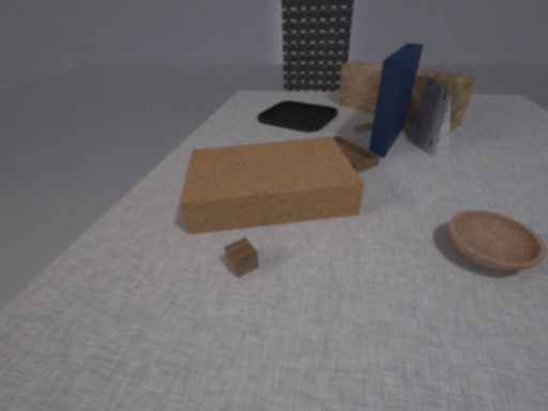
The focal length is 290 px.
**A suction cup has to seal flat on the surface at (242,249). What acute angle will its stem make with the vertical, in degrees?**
1

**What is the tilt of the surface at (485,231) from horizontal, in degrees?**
37

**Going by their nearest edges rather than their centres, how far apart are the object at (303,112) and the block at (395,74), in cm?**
11.2

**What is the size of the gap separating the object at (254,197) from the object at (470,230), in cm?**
9.3

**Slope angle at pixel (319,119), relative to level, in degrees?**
6

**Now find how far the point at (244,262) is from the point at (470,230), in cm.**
24.7

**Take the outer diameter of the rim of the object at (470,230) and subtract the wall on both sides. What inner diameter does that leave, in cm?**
7.1

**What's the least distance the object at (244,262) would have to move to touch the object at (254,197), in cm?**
4.1

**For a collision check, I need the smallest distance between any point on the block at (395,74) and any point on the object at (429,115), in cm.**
1.7

